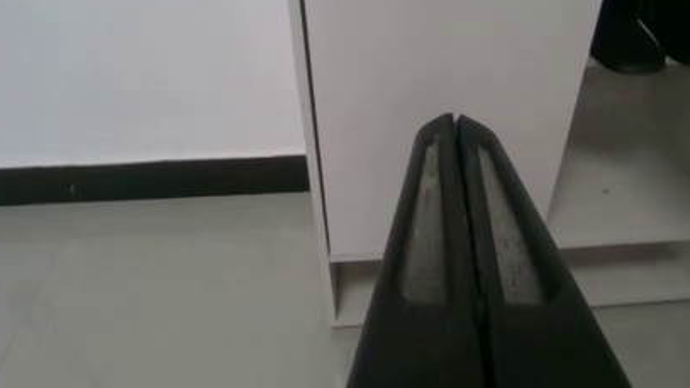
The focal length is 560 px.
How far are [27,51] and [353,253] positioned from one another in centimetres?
53.4

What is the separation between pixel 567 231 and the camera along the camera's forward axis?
69.2 centimetres

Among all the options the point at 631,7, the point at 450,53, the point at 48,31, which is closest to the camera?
the point at 450,53

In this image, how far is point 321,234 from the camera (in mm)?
639

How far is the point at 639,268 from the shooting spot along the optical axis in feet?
2.57

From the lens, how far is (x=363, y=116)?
53.1 cm

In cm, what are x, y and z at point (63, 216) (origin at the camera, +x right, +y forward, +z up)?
(-44.7, 94.6, -3.3)

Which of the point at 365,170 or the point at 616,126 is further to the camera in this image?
the point at 616,126

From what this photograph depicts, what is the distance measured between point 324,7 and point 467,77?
14.7 cm

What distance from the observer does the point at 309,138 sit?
53.9 cm

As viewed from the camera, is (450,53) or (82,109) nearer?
(450,53)

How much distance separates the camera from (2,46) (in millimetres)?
793

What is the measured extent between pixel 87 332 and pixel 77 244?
15.7 centimetres

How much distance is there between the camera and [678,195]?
0.72m

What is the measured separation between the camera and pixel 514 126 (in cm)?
54.3

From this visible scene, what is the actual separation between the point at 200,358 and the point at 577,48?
0.61 metres

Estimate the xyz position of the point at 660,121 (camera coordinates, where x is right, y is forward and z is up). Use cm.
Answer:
(49.1, 80.5, 11.2)
